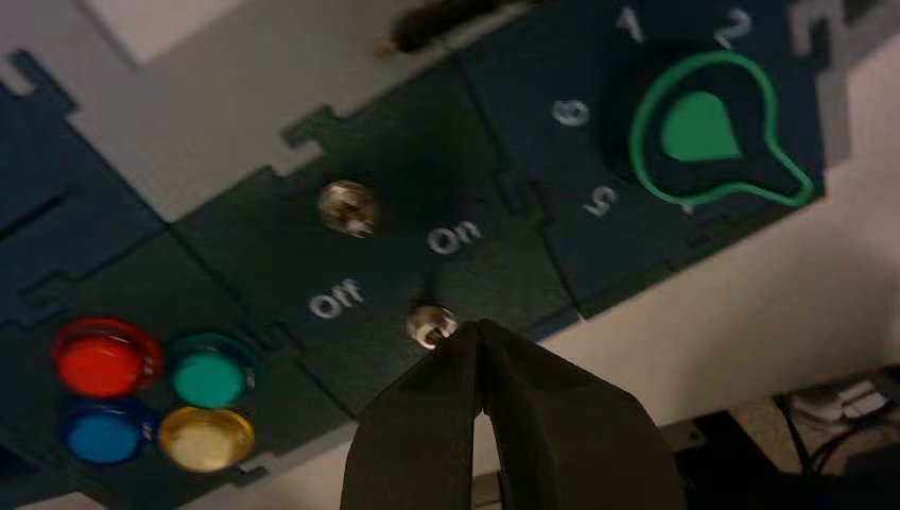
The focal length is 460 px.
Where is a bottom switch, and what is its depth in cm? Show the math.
Pixel: (432, 326)
Opposite edges: (414, 340), (446, 307)
Size in the image = sqrt((446 - 414)^2 + (340 - 307)^2) = 46 px
Actual size: about 1.7 cm
Distance = focal length * actual size / size in the image = 460 * 1.7 / 46 = 17.0 cm
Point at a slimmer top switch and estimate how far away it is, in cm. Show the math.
Pixel: (349, 207)
Opposite edges: (319, 199), (377, 215)
Size in the image = sqrt((377 - 319)^2 + (215 - 199)^2) = 60 px
Actual size: about 1.8 cm
Distance = focal length * actual size / size in the image = 460 * 1.8 / 60 = 13.8 cm
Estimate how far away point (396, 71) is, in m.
0.13
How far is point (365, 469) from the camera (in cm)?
6.9
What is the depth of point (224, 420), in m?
0.17
